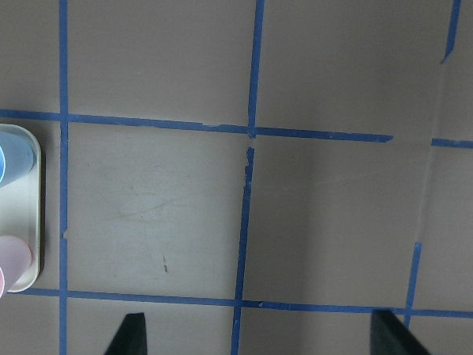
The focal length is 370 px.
How far must I push the gripper forward so the fingertips line up with the cup @ 1,258?
=> About 25.4 centimetres
Identify whether the cup @ 1,258 is left or right of the gripper in the image.
=> Left
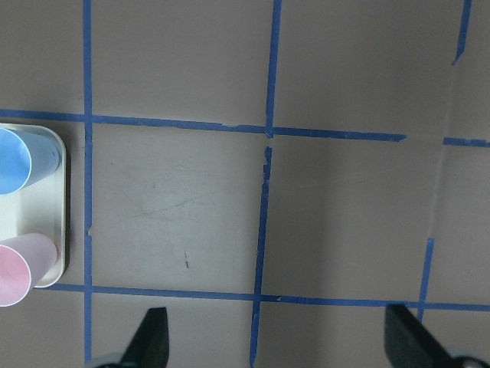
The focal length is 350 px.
How far must I push the gripper forward so the fingertips line up with the cup @ 27,256?
=> About 25.1 centimetres
Identify whether the cup @ 27,256 is left or right of the gripper in the image.
=> Left
